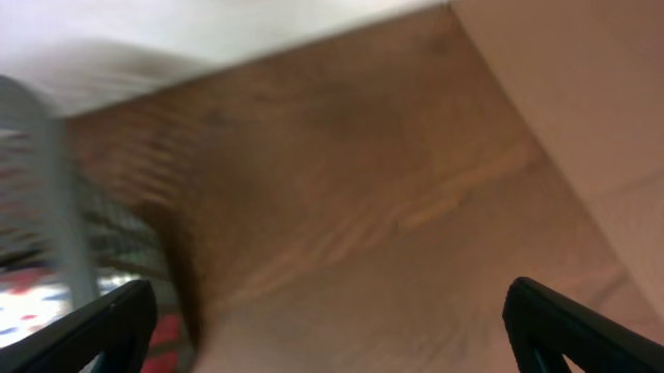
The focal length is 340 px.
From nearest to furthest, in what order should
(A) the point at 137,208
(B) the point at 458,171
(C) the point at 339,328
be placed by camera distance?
(C) the point at 339,328 < (A) the point at 137,208 < (B) the point at 458,171

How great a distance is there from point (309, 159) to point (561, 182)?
15.25 inches

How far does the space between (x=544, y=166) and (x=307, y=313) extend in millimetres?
420

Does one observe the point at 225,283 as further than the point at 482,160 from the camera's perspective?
No

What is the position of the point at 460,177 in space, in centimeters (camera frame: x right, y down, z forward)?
(19.8, -1.1, 50.7)

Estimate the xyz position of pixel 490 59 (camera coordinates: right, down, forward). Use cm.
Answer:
(27.7, -21.6, 57.5)

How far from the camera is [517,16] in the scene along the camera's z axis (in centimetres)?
54.9

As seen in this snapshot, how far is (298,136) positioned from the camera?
1.692 feet

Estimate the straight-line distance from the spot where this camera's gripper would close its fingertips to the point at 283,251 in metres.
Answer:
0.375

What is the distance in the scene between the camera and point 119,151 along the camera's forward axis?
0.495 meters

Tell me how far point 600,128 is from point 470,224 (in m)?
0.252

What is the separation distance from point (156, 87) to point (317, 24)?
278 millimetres

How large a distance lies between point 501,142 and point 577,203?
0.142m

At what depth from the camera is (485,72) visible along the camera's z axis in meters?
0.570

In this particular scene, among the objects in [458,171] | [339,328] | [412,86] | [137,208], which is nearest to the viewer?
[339,328]

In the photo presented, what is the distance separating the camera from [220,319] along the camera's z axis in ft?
1.407

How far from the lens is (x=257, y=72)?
549mm

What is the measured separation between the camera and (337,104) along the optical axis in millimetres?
537

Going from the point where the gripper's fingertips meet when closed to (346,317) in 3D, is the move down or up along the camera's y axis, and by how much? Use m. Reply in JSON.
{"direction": "down", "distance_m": 0.138}

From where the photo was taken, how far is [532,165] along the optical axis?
51.9 cm

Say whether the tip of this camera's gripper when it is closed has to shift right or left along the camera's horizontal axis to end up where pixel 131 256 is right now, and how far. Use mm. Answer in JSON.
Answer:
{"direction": "left", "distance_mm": 190}

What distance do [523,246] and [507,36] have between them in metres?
0.346

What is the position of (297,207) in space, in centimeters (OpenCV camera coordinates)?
(-4.5, 3.2, 48.1)

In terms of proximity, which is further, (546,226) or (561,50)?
(561,50)

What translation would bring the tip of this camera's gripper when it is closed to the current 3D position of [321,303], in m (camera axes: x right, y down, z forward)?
(-0.010, 0.120, 0.346)

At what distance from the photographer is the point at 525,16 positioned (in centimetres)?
54.4

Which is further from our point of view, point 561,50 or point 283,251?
point 561,50
